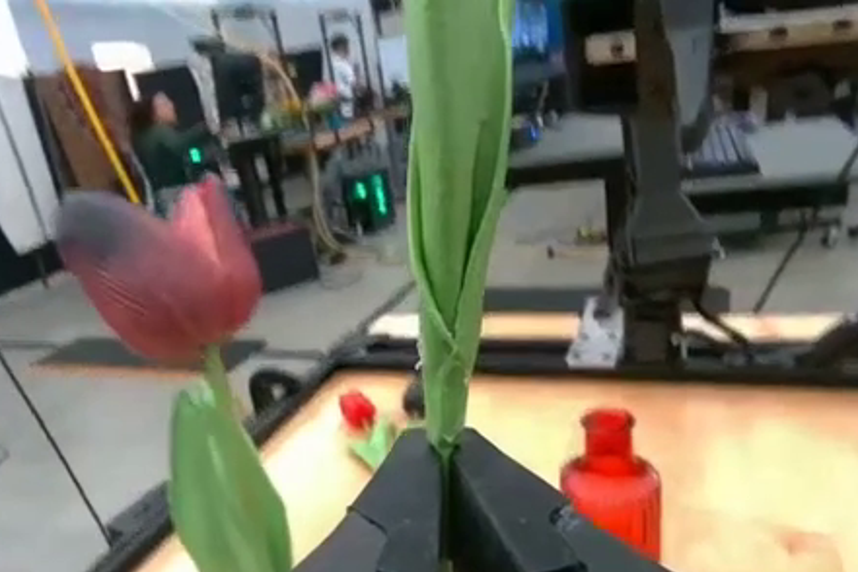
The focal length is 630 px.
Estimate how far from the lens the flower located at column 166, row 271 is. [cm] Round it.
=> about 15 cm
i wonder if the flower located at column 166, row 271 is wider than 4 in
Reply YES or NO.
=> NO
